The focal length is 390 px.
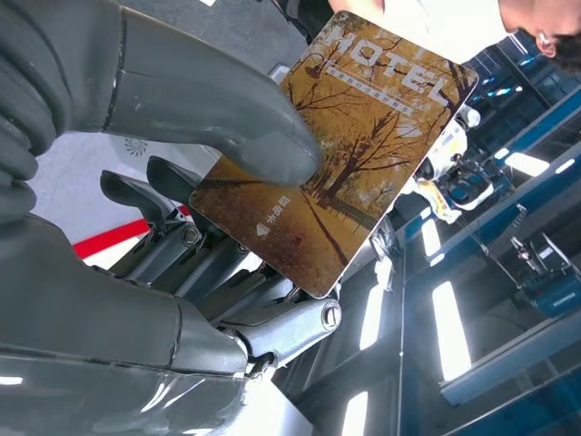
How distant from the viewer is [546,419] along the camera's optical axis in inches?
72.75

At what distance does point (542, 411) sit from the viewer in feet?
6.087

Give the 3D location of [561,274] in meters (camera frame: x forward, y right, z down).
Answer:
(1.996, 1.435, 0.300)

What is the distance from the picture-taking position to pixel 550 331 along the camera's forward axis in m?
2.155

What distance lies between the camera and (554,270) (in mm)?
2020

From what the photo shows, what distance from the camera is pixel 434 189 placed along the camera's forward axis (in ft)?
6.931

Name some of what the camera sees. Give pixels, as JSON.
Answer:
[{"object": "card", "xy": [358, 136]}]

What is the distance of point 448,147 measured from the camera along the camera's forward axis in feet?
6.585

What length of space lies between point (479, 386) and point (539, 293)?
0.731 m

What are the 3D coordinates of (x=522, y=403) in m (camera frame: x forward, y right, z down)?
(1.888, 1.164, 0.931)

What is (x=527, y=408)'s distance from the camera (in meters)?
1.879

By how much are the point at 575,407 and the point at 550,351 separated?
1.348 ft

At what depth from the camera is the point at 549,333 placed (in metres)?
2.157
